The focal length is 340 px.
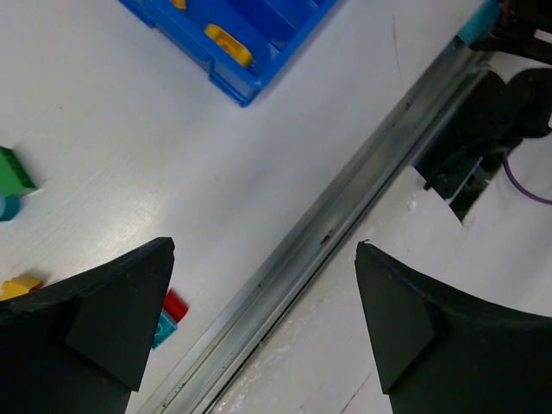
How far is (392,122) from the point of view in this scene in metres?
0.481

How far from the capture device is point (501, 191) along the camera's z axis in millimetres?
520

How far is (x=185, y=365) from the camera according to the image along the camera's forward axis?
0.394 meters

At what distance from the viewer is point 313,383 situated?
431 mm

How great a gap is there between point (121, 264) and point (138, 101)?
0.318 metres

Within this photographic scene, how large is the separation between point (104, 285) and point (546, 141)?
0.673 m

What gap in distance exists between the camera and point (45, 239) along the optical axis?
35.2cm

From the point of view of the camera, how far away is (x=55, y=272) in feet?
1.164

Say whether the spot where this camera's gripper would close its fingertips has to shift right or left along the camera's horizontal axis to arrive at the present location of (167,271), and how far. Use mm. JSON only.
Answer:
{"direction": "left", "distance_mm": 41}

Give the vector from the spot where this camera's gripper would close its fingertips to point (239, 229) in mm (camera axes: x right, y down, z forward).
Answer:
(-38, 7, 258)

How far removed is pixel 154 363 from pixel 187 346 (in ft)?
0.131

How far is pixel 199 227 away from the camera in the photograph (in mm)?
395

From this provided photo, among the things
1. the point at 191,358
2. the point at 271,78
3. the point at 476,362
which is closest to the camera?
the point at 476,362

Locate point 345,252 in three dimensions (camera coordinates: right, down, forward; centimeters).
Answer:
(9.0, 5.5, 44.1)

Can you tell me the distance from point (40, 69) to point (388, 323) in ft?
1.361

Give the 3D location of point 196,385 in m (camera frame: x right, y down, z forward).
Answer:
(-0.096, 0.211, 0.404)

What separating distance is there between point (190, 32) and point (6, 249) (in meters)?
0.285

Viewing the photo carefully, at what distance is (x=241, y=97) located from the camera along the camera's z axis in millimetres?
382

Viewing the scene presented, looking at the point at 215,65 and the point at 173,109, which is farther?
the point at 173,109

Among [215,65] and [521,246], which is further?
[521,246]

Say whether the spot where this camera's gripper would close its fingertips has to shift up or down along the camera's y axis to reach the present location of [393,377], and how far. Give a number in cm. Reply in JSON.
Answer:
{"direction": "down", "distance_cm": 3.3}

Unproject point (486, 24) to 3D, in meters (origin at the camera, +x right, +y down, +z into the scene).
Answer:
(0.303, -0.267, 0.482)

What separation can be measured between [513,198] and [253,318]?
44.2 cm

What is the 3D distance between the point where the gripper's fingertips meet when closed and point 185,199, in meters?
0.261

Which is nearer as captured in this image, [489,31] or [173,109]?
[173,109]

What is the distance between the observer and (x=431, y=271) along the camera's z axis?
1.582 ft

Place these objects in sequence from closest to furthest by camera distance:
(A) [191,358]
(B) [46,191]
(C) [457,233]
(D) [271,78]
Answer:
(D) [271,78] → (B) [46,191] → (A) [191,358] → (C) [457,233]
